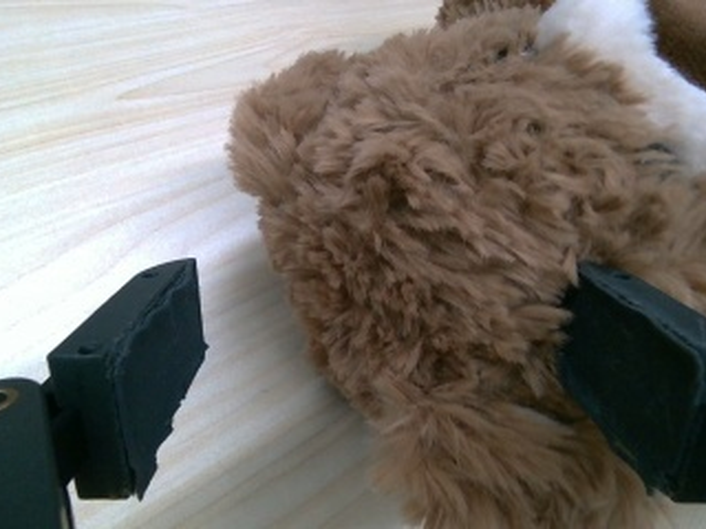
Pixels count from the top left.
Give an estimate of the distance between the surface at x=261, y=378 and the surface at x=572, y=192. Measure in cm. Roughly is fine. About 11 cm
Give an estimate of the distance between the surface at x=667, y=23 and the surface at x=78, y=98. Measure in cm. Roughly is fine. About 20 cm
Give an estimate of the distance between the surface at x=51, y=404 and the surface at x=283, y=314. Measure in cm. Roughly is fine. About 11 cm
